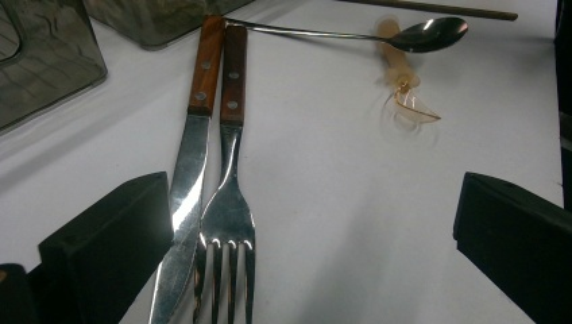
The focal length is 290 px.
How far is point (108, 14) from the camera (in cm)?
19.5
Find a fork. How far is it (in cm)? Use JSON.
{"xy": [227, 223], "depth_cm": 12.9}
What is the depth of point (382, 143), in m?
0.18
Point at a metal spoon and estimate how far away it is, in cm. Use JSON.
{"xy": [429, 37], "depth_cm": 20.7}
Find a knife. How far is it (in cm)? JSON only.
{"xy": [173, 270], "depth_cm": 11.3}
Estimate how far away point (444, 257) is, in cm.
13.9
